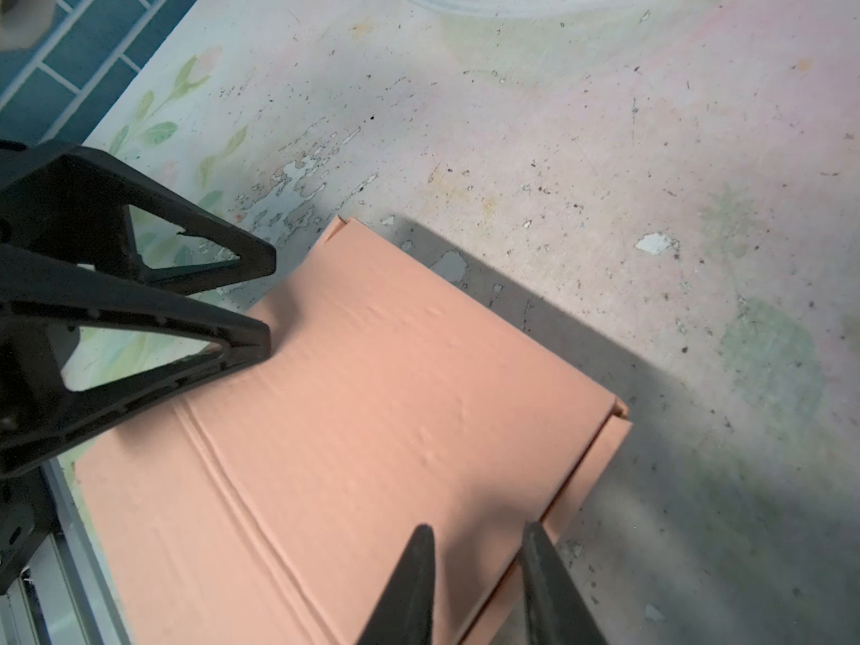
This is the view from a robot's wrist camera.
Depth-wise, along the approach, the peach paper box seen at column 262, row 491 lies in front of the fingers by 3 centimetres.
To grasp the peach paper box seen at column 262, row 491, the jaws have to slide left.
